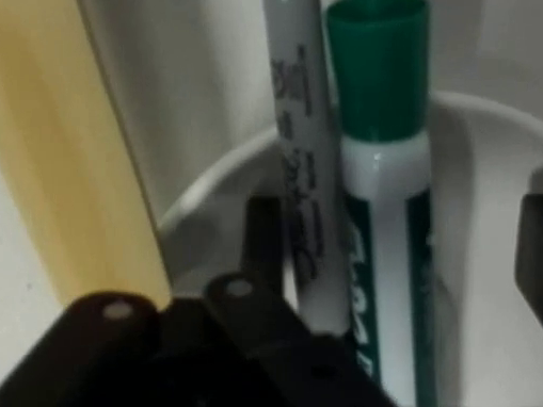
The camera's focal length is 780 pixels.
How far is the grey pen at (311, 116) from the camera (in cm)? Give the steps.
True size: about 1.2 cm
Endpoints: (276, 120), (335, 114)
Size in pixels = sqrt((335 - 276)^2 + (120 - 114)^2) = 59 px
Depth = focal length * true size / size in pixels = 780 * 1.2 / 59 = 15.9 cm
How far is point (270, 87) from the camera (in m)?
0.172
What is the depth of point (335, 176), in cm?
16.0
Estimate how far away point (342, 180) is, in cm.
16.1
